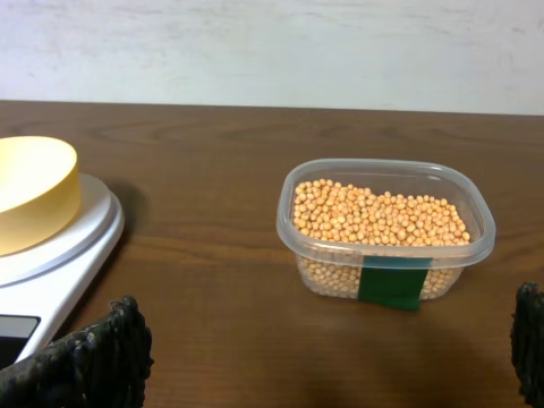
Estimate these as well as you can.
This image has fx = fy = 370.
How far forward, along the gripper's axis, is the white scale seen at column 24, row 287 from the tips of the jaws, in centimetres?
14.5 centimetres
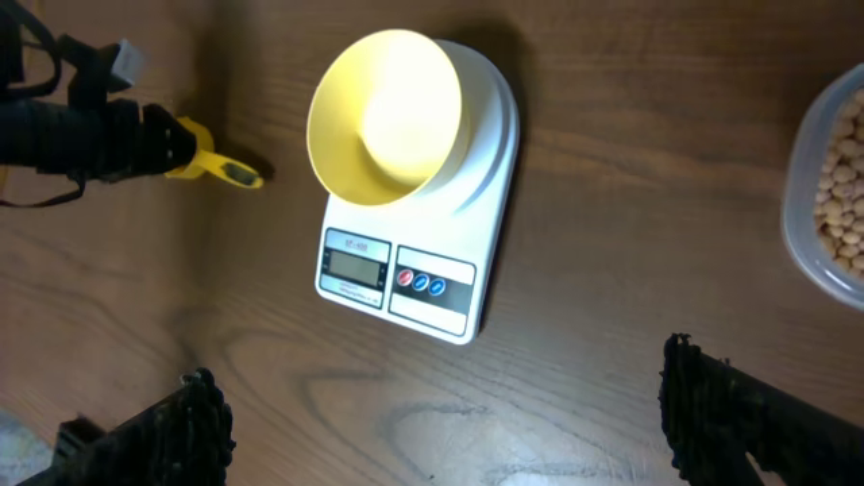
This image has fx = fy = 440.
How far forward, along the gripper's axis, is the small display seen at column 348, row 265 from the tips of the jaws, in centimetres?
25.3 centimetres
